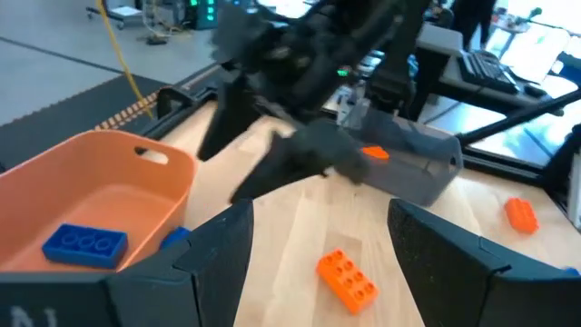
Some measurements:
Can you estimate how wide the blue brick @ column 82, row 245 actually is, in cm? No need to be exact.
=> 4 centimetres.
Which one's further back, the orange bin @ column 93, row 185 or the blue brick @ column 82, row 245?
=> The orange bin.
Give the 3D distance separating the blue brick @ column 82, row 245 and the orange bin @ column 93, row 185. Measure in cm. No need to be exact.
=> 10 centimetres.
